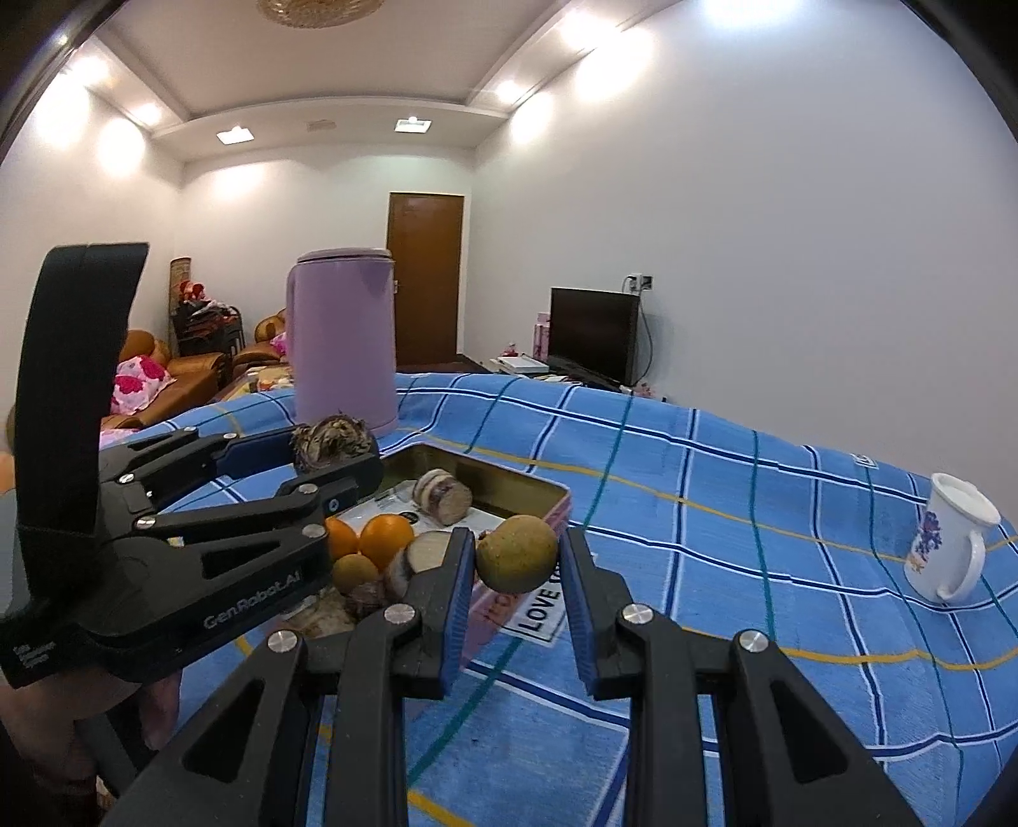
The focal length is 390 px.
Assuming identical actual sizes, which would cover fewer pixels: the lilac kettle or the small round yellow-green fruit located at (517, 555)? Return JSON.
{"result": "the lilac kettle"}
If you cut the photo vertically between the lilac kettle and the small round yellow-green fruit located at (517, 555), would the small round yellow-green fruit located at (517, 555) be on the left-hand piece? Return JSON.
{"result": "no"}
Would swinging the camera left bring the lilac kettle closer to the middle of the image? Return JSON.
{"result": "yes"}
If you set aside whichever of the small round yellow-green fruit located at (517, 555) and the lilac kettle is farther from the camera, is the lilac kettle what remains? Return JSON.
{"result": "no"}
